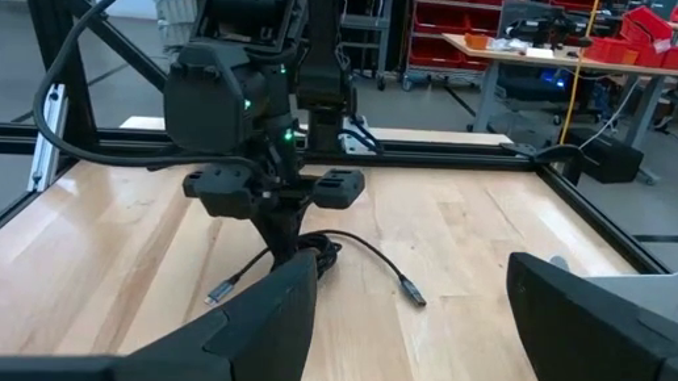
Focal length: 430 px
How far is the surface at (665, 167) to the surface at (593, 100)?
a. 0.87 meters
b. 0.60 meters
a
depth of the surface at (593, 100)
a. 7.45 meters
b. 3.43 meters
b
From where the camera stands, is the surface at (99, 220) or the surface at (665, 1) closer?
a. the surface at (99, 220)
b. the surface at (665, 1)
a
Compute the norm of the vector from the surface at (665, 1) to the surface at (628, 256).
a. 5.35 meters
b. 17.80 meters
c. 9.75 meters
a
